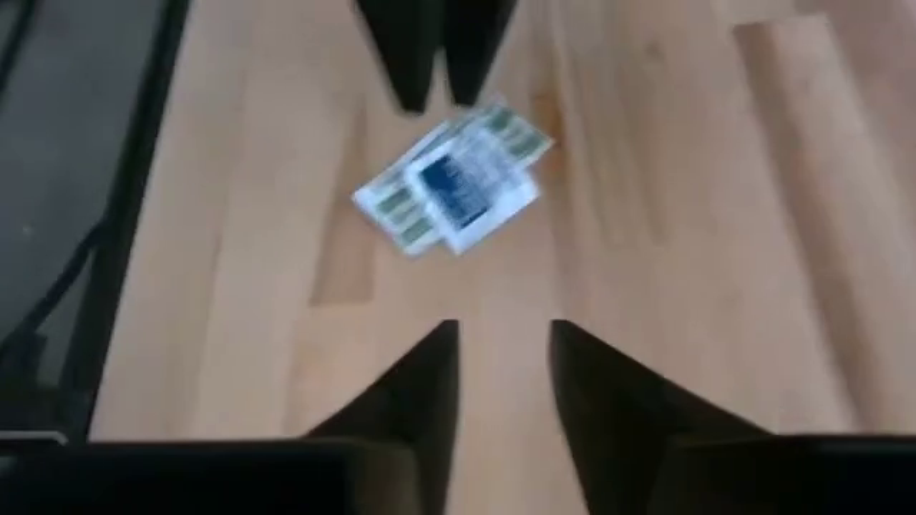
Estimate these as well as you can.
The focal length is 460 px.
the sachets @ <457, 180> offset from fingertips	Left 1.5 centimetres, up 1.1 centimetres, forward 12.6 centimetres
